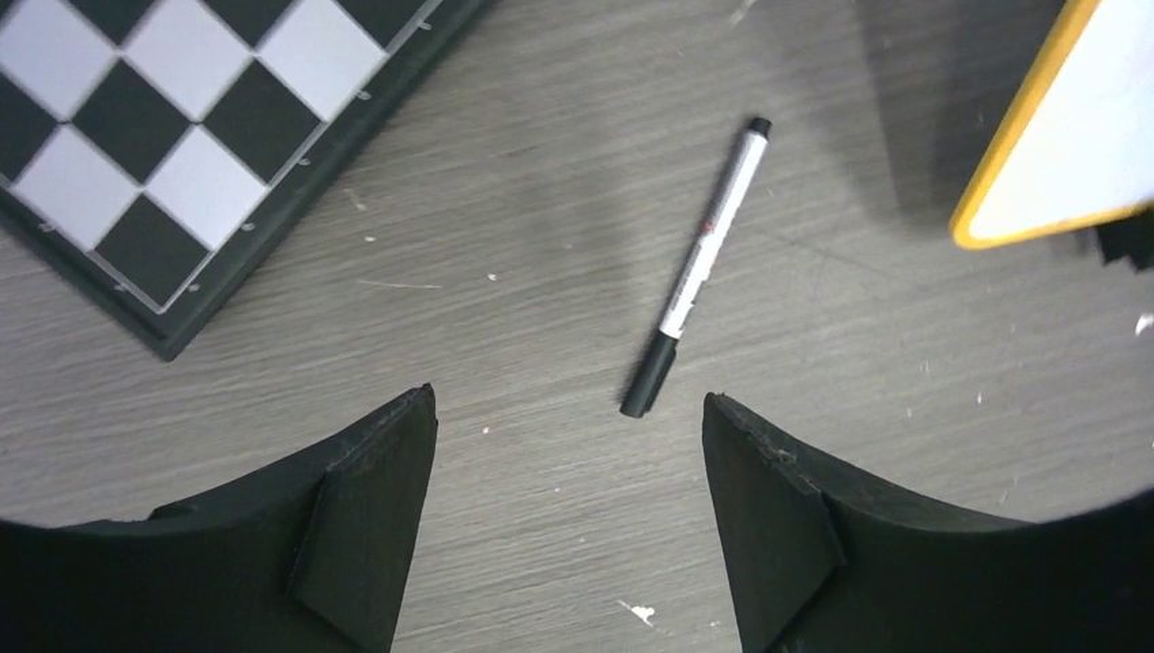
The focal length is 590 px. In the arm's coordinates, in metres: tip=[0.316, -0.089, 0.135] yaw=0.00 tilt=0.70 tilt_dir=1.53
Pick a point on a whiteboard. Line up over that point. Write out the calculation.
Whiteboard: at (1063, 177)
Spot straight below the gripper: (563, 322)
Offset right in the image ≈ 0.182 m
Offset up in the image ≈ 0.060 m
Image right, in the arm's axes = (cos(yaw), sin(yaw)) = (cos(0.00), sin(0.00)) = (1.000, 0.000)
Image up, in the arm's axes = (-sin(yaw), cos(yaw)) = (0.000, 1.000)
Move = offset right * image right + offset up * image up = 0.182 * (1.000, 0.000) + 0.060 * (0.000, 1.000) = (0.182, 0.060) m
Target = tip + move = (0.316, -0.089) + (0.182, 0.060) = (0.498, -0.029) m
Distance to move = sqrt(0.182^2 + 0.060^2) = 0.192 m
Lined up before moving (within 0.02 m)? 0.192 >= 0.02, so no
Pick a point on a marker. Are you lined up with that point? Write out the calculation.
Marker: at (755, 139)
Spot straight below the gripper: (563, 322)
Offset right in the image ≈ 0.081 m
Offset up in the image ≈ 0.079 m
Image right, in the arm's axes = (cos(yaw), sin(yaw)) = (cos(0.00), sin(0.00)) = (1.000, 0.000)
Image up, in the arm's axes = (-sin(yaw), cos(yaw)) = (0.000, 1.000)
Move = offset right * image right + offset up * image up = 0.081 * (1.000, 0.000) + 0.079 * (0.000, 1.000) = (0.081, 0.079) m
Target = tip + move = (0.316, -0.089) + (0.081, 0.079) = (0.397, -0.010) m
Distance to move = sqrt(0.081^2 + 0.079^2) = 0.113 m
Lined up (within 0.02 m)? 0.113 >= 0.02, so no
